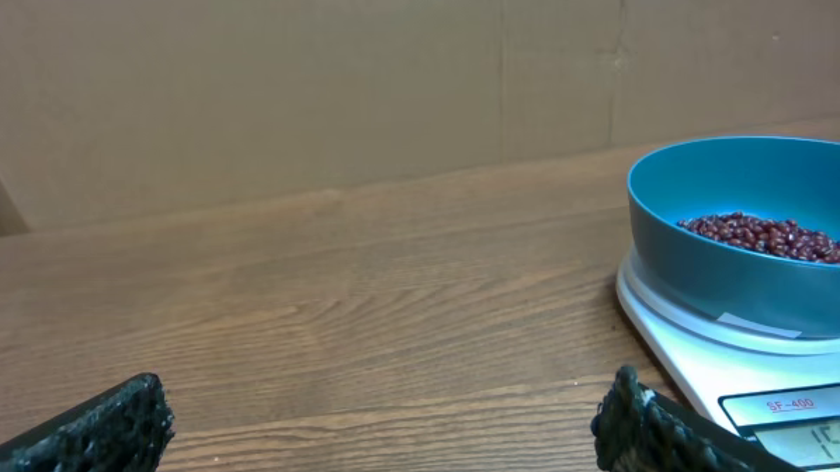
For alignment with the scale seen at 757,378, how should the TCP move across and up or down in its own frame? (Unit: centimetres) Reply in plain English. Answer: In the gripper's frame, pointing the fingers straight at the scale seen at 757,378 calls for a shift of 20.5 cm right and 11.0 cm down.
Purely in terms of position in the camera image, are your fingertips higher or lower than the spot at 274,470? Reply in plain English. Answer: The fingertips are higher in the camera image.
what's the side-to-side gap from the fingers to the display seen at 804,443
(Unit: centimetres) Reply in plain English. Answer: The lateral move that lines the hand up with the display seen at 804,443 is 20.4 cm right.
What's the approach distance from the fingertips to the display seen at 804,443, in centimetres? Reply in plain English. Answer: Projected onto the approach axis, the distance from the fingertips to the display seen at 804,443 comes to 8.6 cm.
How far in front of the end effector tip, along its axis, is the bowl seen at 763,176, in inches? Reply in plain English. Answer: Looking down the gripper's axis, the fingertips are behind the bowl seen at 763,176 by 9.8 in.
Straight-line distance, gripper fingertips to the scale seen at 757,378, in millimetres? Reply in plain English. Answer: The separation between the fingertips and the scale seen at 757,378 measures 263 mm.
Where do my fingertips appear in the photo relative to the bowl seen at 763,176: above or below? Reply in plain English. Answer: The fingertips appear below the bowl seen at 763,176 in the photo.
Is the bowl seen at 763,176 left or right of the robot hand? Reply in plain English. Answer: To bring the tool in line with the bowl seen at 763,176, nudge it right.
